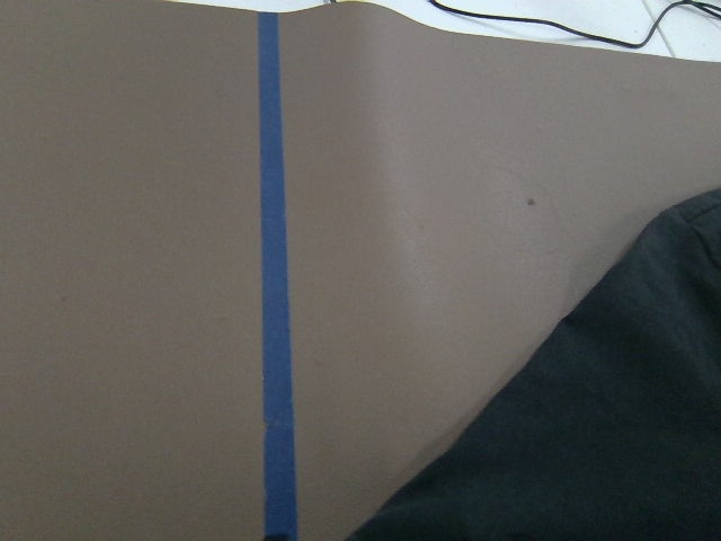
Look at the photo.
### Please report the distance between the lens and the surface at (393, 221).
~8.9 inches

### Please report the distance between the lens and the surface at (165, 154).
~8.7 inches

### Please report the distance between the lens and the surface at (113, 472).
~6.3 inches

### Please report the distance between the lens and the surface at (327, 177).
~9.1 inches

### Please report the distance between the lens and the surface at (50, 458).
~6.3 inches

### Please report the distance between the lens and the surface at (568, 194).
~10.0 inches

